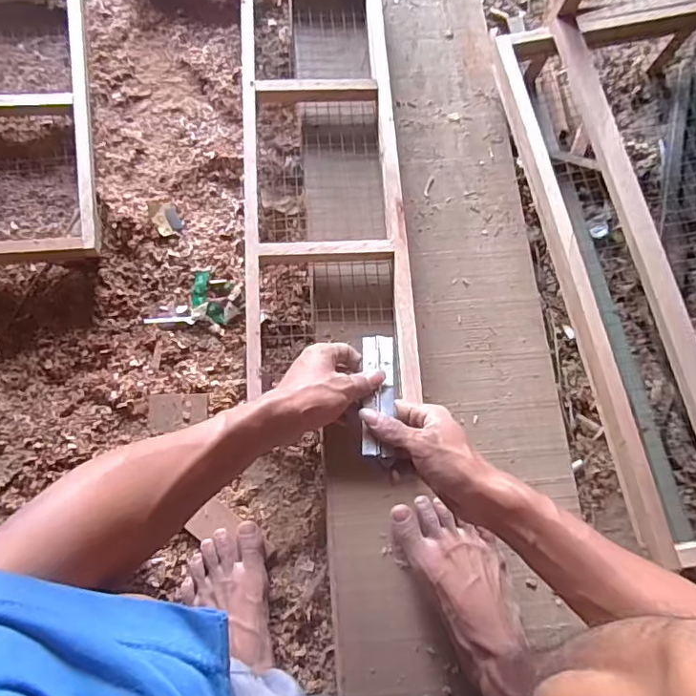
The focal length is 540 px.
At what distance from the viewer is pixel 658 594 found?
39.2 centimetres

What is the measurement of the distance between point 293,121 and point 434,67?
211 mm

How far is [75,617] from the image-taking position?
0.218 m

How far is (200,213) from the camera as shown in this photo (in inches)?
28.06

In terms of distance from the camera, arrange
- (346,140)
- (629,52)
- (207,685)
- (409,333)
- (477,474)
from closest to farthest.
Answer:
(207,685) < (477,474) < (409,333) < (346,140) < (629,52)

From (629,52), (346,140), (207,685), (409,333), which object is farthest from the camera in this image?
(629,52)

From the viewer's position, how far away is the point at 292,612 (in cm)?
60.3

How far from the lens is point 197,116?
73.9 centimetres

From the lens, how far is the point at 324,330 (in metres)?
0.640

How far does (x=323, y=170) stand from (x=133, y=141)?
0.270 meters

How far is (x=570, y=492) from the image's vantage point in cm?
63.7

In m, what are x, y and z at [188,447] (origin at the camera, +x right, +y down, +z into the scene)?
(-0.104, 0.064, 0.344)

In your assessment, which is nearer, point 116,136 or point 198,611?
point 198,611

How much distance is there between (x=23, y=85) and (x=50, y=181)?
152 millimetres

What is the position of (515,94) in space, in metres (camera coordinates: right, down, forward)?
(0.205, -0.320, 0.698)

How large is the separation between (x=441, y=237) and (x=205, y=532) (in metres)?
0.458

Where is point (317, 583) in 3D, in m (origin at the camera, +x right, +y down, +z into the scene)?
(-0.038, 0.260, 0.613)

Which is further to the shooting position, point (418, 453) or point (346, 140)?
point (346, 140)

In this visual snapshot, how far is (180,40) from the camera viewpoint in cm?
76.6

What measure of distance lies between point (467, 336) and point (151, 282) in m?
0.403

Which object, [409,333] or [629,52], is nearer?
[409,333]

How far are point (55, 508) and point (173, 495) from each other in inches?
2.84

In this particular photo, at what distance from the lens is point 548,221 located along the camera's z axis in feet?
2.176
